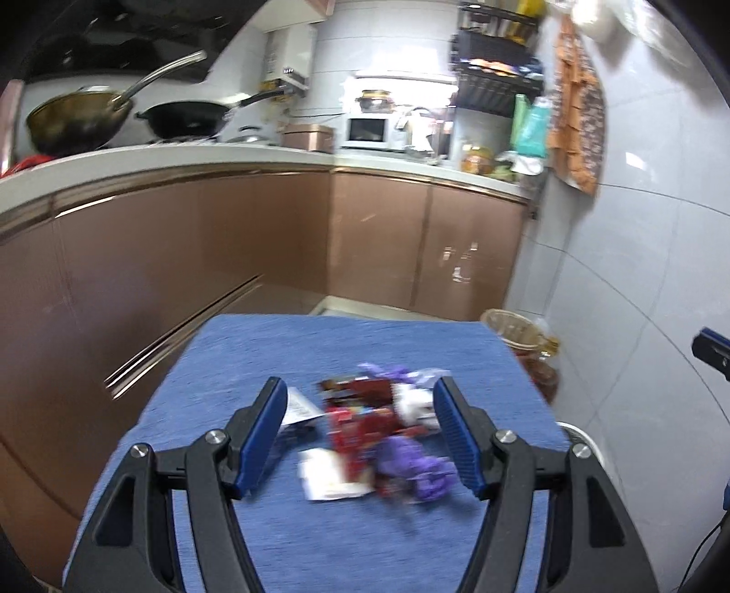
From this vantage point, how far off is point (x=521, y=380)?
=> around 41.7 cm
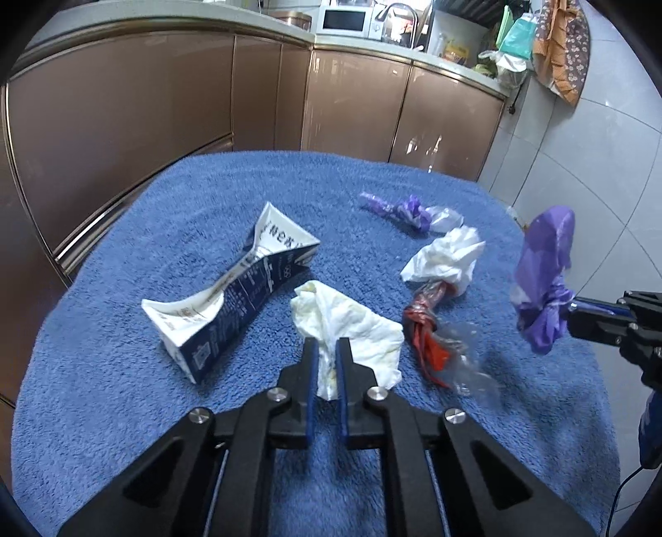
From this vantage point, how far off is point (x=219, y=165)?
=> around 33.1 cm
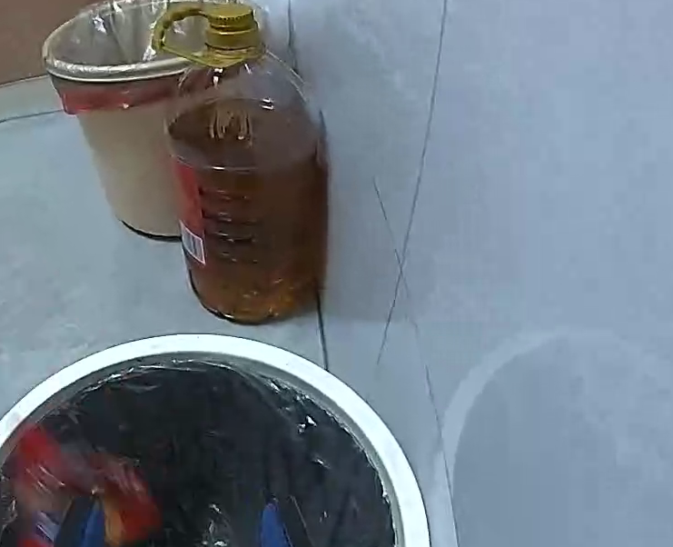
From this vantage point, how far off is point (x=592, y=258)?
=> around 13.6 cm
